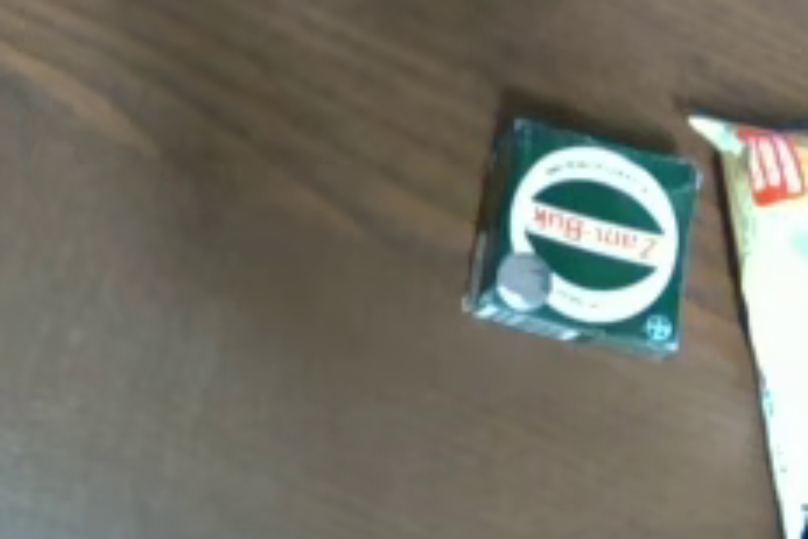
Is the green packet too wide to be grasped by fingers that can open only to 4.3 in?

no

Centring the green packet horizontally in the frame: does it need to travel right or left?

left

